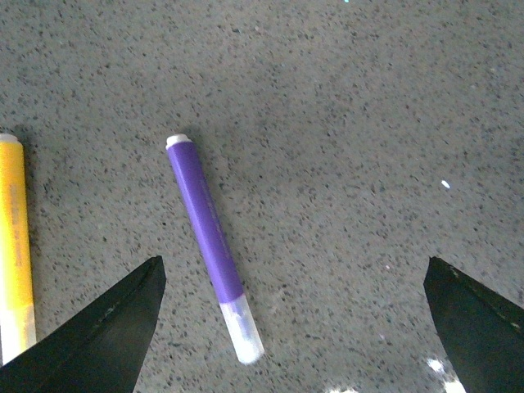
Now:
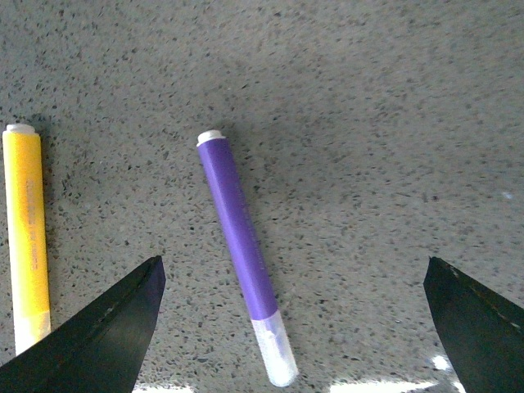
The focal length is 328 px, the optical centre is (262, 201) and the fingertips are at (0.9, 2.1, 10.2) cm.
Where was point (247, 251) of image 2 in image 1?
[213, 241]
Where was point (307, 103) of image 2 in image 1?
[264, 108]
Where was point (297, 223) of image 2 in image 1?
[259, 215]
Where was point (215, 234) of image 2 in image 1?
[185, 228]
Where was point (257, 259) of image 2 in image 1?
[222, 248]
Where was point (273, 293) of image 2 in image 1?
[239, 280]
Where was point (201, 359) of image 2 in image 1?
[176, 343]
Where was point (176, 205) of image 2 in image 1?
[149, 203]
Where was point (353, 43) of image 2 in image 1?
[303, 54]
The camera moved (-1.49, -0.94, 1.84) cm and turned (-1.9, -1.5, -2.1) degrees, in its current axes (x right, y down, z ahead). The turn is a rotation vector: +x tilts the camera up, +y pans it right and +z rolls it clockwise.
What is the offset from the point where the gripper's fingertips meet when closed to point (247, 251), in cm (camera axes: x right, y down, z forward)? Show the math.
Same point in image 1: (213, 241)
Lens distortion: small
Without the rotation = (213, 241) rotated by (1.9, 1.5, 2.1) degrees = (221, 228)
Parallax in x = 221 - 247 = -26 px
Pixels from centre = 221 - 262 = -41 px
Depth = (focal length * move right - pixels from centre * move ahead) / parallax = (328 * (-1.49) - (-41) * 1.84) / (-26) = (-488.72 - (-75.44)) / (-26) = -413.28 / (-26) = 15.9 cm
Right of the camera = (x - centre x) * depth / focal length = (247 - 262) * 15.9 / 328 = -0.7 cm
Down from the camera = (y - centre y) * depth / focal length = (251 - 201) * 15.9 / 328 = 2.4 cm
From the fingertips = (right, down, depth) - fingertips = (-0.7, 2.4, 15.9) - (0.9, 2.1, 10.2) = (-1.6, 0.3, 5.7) cm
Between the fingers? no
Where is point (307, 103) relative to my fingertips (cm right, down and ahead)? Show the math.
Same point in image 1: (264, 108)
Lens distortion: small
Without the rotation = (264, 108) rotated by (1.9, 1.5, 2.1) degrees = (276, 96)
Parallax in x = 276 - 307 = -31 px
Pixels from centre = 276 - 262 = 14 px
Depth = (focal length * move right - pixels from centre * move ahead) / parallax = (328 * (-1.49) - 14 * 1.84) / (-31) = (-488.72 - 25.76) / (-31) = -514.48 / (-31) = 16.6 cm
Right of the camera = (x - centre x) * depth / focal length = (307 - 262) * 16.6 / 328 = 2.3 cm
Down from the camera = (y - centre y) * depth / focal length = (103 - 201) * 16.6 / 328 = -5.0 cm
From the fingertips = (right, down, depth) - fingertips = (2.3, -5.0, 16.6) - (0.9, 2.1, 10.2) = (1.4, -7.1, 6.4) cm
Between the fingers? no
